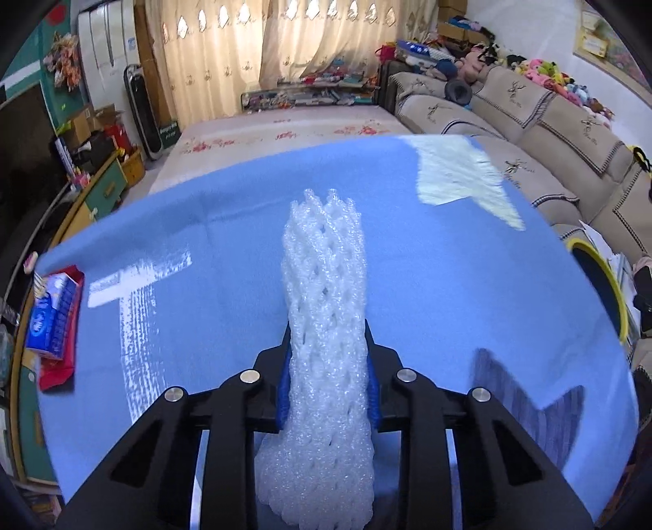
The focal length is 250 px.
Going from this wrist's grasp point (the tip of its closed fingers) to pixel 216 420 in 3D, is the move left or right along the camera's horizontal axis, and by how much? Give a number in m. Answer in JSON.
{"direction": "left", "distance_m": 0.029}

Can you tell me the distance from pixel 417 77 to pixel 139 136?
2.300 meters

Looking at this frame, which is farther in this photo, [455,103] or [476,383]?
[455,103]

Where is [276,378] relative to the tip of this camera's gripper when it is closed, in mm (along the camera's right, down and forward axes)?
(-15, 2, -53)

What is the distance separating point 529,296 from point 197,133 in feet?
7.233

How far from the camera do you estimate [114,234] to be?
0.175 meters

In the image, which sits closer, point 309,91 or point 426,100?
point 426,100

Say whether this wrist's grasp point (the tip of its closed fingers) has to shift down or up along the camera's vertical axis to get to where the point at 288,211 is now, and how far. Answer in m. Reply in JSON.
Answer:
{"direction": "up", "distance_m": 0.083}

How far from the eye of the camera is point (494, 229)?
21.4 centimetres

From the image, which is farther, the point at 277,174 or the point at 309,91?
the point at 309,91

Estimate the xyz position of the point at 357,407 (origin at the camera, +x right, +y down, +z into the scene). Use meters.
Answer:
(0.012, 0.049, 0.078)

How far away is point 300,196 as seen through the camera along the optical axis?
215 millimetres

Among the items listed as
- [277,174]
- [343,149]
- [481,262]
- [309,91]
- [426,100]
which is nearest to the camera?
[481,262]

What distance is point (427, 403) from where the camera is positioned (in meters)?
0.061

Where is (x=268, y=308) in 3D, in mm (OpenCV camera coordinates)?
(-36, 25, 158)

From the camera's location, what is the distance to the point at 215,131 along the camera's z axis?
1.628 m

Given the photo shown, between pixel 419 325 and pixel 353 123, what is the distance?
1.842m

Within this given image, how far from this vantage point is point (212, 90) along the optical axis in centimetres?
179.8

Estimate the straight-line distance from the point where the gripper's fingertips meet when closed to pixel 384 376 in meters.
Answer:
0.057

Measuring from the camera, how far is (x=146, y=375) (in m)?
0.123

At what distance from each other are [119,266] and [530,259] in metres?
0.397

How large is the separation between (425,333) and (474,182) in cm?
21.4

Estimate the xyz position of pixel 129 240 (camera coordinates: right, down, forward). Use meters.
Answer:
(-0.179, -0.026, 0.179)

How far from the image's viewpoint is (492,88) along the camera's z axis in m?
1.207

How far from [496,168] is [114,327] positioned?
18.19 inches

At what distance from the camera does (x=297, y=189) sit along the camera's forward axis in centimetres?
21.8

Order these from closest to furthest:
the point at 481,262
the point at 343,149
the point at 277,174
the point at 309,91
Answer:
the point at 481,262
the point at 277,174
the point at 343,149
the point at 309,91
